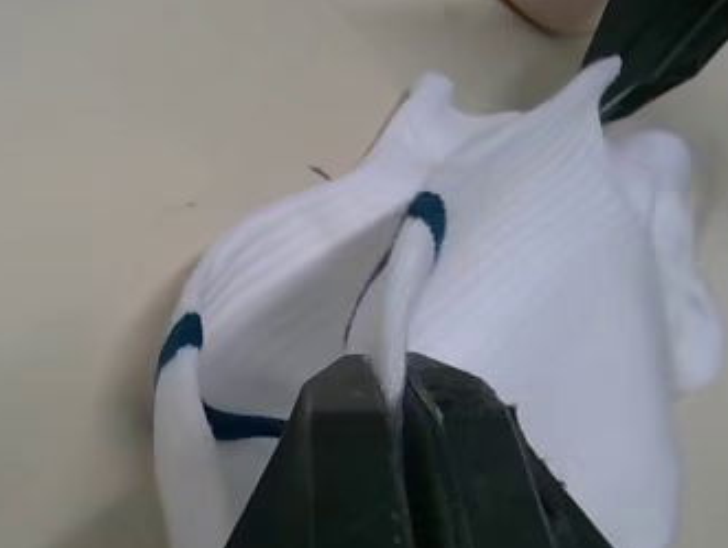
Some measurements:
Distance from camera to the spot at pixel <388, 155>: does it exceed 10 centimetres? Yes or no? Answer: yes
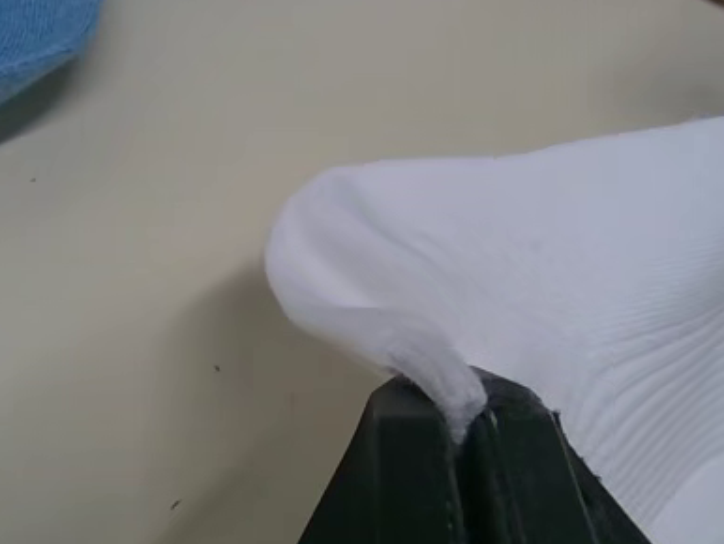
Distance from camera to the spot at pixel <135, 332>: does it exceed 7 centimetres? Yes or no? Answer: yes
